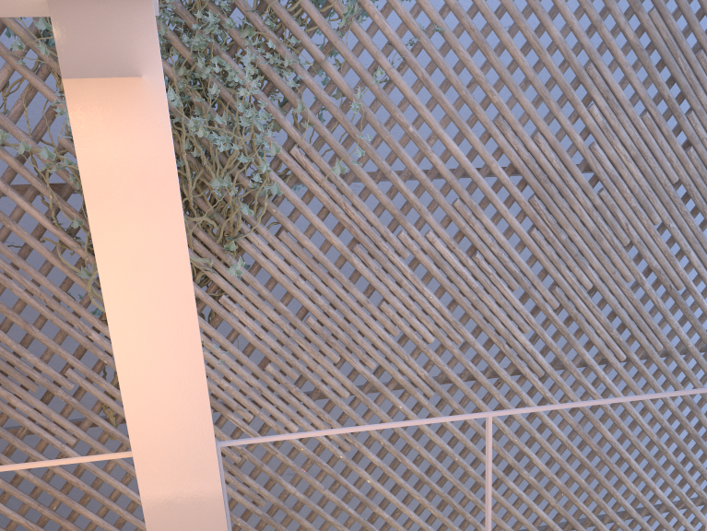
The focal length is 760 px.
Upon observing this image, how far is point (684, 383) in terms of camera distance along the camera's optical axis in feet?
12.3

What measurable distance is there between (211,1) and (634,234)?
1.85 meters

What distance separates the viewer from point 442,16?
333cm

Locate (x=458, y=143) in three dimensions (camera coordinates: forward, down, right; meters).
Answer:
(3.36, -0.42, 0.40)

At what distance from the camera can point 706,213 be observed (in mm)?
3677

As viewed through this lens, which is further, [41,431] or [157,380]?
[41,431]

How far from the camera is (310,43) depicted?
311cm

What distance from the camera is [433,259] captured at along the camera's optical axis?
3.26 meters

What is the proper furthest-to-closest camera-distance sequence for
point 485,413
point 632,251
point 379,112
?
point 632,251 > point 379,112 > point 485,413

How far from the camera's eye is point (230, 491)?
2960 millimetres

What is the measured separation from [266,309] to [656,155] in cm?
176

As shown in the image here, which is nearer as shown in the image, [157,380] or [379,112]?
[157,380]

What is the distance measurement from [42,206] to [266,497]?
1.99 meters

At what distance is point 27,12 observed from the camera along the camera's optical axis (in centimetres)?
140

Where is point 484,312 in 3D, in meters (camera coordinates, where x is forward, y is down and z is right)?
(3.33, 0.18, 0.54)

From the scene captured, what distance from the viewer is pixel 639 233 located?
11.7ft

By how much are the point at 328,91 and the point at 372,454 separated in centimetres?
130

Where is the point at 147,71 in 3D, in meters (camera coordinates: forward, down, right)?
(1.38, -0.27, -0.31)

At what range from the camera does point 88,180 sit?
1.35 metres

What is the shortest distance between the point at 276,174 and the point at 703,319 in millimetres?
2089

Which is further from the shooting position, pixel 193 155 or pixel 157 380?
pixel 193 155

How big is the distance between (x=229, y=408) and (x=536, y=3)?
1.84 meters

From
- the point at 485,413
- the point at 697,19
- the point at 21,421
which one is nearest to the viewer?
the point at 485,413
